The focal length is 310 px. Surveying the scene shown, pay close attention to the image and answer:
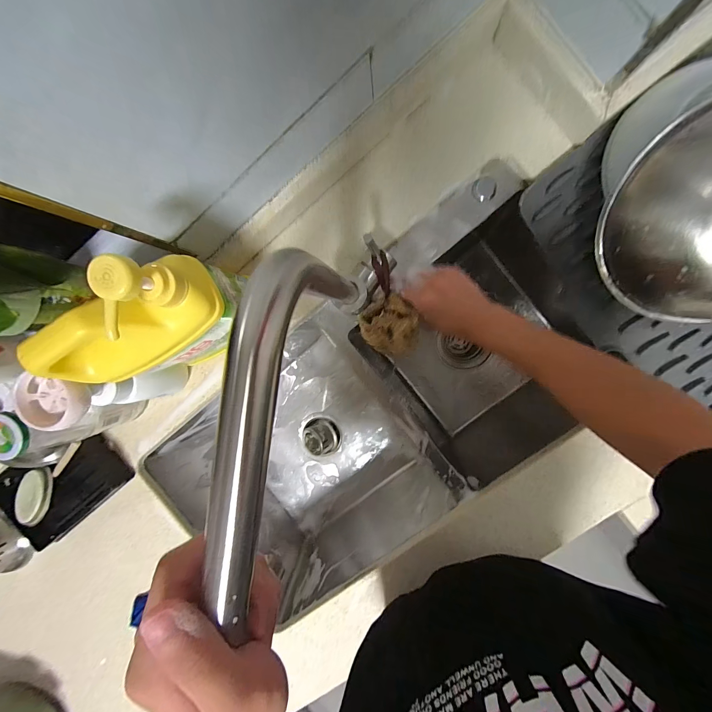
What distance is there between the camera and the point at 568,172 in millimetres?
379

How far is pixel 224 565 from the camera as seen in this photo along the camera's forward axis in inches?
5.44

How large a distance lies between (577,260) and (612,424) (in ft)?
0.712

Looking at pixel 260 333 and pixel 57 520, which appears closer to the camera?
pixel 260 333

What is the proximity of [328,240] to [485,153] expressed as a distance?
23.0 centimetres

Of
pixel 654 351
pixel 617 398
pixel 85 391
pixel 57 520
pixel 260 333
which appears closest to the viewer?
pixel 260 333

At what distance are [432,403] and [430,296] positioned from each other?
0.338 meters

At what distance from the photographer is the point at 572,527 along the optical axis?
43.9 centimetres

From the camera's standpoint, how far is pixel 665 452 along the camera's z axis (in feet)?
0.819

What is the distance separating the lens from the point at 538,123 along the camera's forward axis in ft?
1.263

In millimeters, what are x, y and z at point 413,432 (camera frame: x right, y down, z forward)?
(84, 111, 454)

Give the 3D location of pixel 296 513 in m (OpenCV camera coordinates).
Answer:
(-0.134, 0.352, 0.696)

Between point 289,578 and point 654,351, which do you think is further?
point 289,578

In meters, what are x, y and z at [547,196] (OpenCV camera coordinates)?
(0.239, -0.199, 0.389)

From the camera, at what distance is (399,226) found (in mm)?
415

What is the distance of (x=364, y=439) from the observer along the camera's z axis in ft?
2.182

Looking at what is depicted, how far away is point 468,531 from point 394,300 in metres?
0.348

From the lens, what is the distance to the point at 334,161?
1.240 ft

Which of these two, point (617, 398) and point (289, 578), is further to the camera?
point (289, 578)

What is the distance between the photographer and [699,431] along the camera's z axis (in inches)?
9.40

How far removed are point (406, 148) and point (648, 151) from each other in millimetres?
251

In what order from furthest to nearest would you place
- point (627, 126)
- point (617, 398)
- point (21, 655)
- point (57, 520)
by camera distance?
point (21, 655), point (57, 520), point (627, 126), point (617, 398)

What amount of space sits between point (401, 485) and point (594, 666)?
1.591 ft
